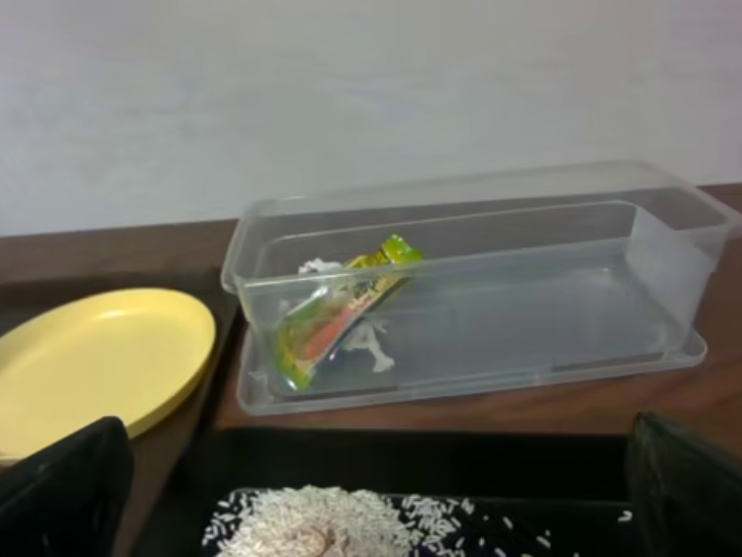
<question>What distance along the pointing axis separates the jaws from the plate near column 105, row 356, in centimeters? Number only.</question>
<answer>26</answer>
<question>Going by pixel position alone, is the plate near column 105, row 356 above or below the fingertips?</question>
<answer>above</answer>
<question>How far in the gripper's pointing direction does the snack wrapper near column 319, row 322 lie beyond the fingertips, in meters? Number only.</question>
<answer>0.22</answer>
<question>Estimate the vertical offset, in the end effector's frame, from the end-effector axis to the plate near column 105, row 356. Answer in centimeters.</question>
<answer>15 down</answer>
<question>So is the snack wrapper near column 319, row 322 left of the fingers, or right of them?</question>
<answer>left</answer>
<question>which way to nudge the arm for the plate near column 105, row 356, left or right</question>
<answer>left</answer>
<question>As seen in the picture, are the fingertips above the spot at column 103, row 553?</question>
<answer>yes</answer>
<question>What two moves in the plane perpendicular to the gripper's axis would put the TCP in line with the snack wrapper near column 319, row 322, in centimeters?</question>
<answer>3 to the left; 10 down</answer>
